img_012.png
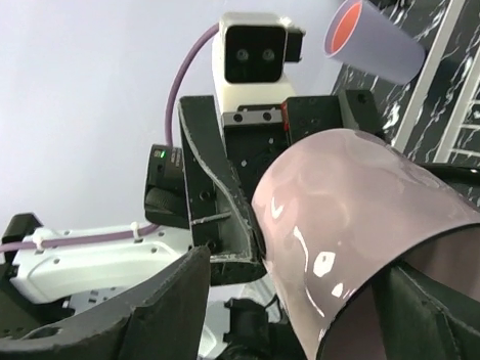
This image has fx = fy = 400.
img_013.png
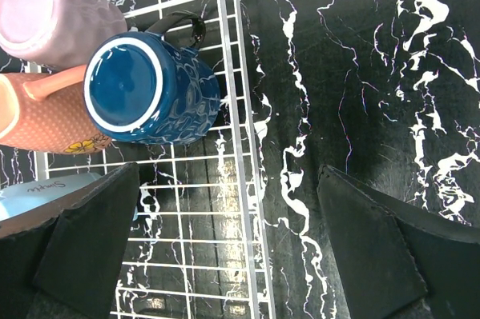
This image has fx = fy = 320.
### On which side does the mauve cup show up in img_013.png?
left

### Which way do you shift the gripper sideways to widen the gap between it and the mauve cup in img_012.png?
left

